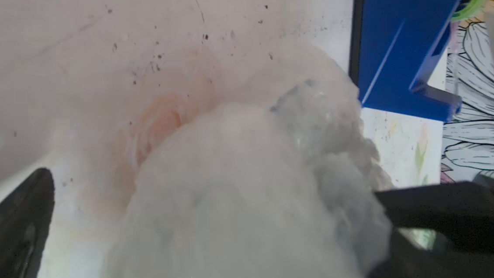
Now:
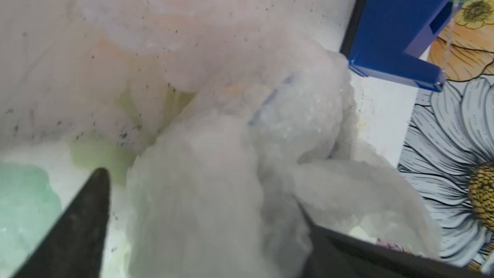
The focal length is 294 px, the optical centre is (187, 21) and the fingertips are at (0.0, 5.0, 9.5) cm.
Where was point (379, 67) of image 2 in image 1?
[389, 110]
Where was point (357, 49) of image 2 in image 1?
[365, 90]
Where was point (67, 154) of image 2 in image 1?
out of view
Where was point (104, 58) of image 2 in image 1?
out of view
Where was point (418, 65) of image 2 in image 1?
[427, 102]
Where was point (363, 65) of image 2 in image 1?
[373, 108]
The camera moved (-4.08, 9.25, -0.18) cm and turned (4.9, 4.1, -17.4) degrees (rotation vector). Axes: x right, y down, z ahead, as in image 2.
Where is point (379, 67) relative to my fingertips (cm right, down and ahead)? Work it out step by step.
In image 1: (389, 110)
Lens distortion: small
With the camera's turn undone = (389, 110) rotated by (-4.9, -4.1, 17.4) degrees = (328, 187)
Parallax in y = 187 - 67 = 120 px
Pixels from centre = 187 - 21 = 166 px
Depth = (focal length * move down - pixels from centre * move ahead) / parallax = (294 * 9.25 - 166 * (-0.18)) / 120 = (2719.5 - (-29.88)) / 120 = 2749.38 / 120 = 22.9 cm
Right of the camera: about 15.0 cm
Down from the camera: about 3.4 cm
From the fingertips = (right, down, depth) - fingertips = (15.0, 3.4, 22.9) - (0.0, 5.0, 9.5) = (15.0, -1.6, 13.4) cm
Would the fingertips close on that exact spot? no
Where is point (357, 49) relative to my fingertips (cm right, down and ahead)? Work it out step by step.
In image 1: (365, 90)
Lens distortion: small
With the camera's turn undone = (365, 90) rotated by (-4.9, -4.1, 17.4) degrees = (311, 161)
Parallax in y = 161 - 49 = 112 px
Pixels from centre = 161 - 21 = 140 px
Depth = (focal length * move down - pixels from centre * move ahead) / parallax = (294 * 9.25 - 140 * (-0.18)) / 112 = (2719.5 - (-25.2)) / 112 = 2744.7 / 112 = 24.5 cm
Right of the camera: about 14.2 cm
Down from the camera: about 2.2 cm
From the fingertips = (right, down, depth) - fingertips = (14.2, 2.2, 24.5) - (0.0, 5.0, 9.5) = (14.2, -2.8, 15.0) cm
Would the fingertips close on that exact spot? no
